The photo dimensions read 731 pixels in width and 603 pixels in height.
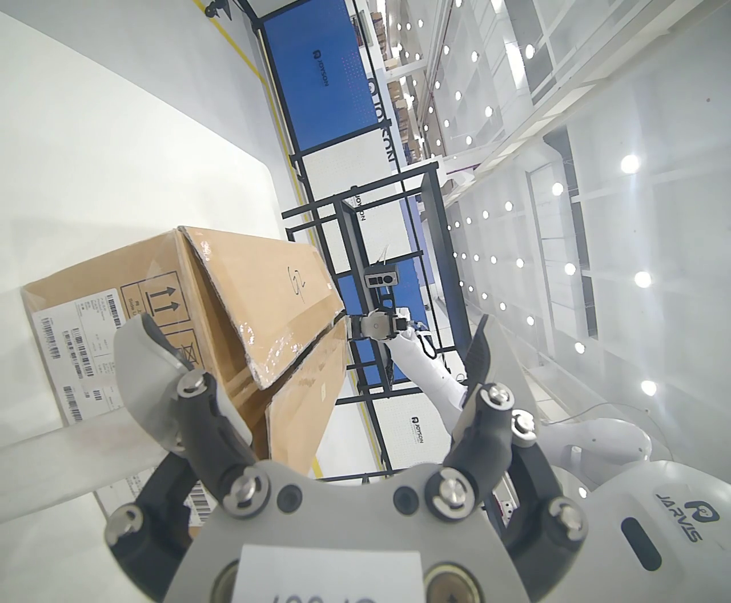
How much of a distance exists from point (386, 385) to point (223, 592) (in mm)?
1084

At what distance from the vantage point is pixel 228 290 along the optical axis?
17.3cm

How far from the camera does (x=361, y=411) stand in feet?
10.92

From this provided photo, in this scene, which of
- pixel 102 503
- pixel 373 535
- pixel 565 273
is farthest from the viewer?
pixel 565 273

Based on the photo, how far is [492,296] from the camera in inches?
256.99

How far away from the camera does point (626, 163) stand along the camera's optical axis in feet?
10.83

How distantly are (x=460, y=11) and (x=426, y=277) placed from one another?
505.9 cm

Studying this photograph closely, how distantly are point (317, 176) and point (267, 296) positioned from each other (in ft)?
10.54

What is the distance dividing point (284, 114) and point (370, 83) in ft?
3.26

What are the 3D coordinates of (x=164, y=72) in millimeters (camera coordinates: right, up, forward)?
(-979, 1242, 1341)

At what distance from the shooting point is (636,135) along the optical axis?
121.93 inches

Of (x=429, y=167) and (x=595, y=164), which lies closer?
(x=429, y=167)

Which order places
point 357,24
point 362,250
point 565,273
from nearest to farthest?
point 362,250 → point 357,24 → point 565,273

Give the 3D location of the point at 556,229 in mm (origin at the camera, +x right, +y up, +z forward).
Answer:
(3567, 1319, 4555)

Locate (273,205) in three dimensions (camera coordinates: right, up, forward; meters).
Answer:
(-0.208, 0.279, 0.748)

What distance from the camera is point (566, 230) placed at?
172.19 inches

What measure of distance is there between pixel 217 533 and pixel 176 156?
0.50 meters

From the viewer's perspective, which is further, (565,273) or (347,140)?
(565,273)

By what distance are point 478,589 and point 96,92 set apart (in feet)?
1.64

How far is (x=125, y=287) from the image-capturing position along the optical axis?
0.555 ft

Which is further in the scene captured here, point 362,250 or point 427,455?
point 427,455

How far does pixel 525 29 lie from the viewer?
3608 millimetres

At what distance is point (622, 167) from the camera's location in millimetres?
3360
